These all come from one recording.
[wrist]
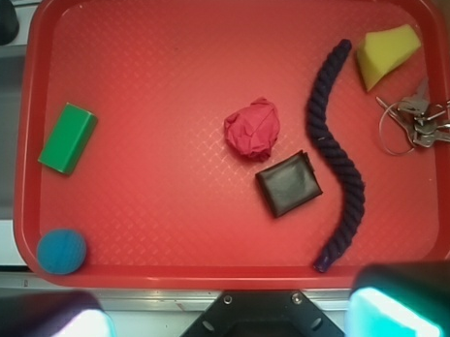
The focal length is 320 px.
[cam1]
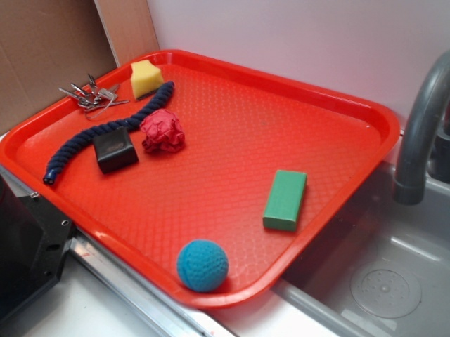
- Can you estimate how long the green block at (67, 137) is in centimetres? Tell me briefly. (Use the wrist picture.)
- Around 6.1 centimetres long.
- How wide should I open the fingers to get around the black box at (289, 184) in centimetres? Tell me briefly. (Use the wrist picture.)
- Looks like 4.8 centimetres.
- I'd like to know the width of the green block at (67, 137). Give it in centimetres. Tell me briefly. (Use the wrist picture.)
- I'd put it at 3.5 centimetres.
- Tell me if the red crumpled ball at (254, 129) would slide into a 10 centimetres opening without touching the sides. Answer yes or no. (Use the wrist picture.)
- yes
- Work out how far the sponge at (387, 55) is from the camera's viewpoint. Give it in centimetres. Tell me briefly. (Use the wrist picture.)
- I'd estimate 28.2 centimetres.
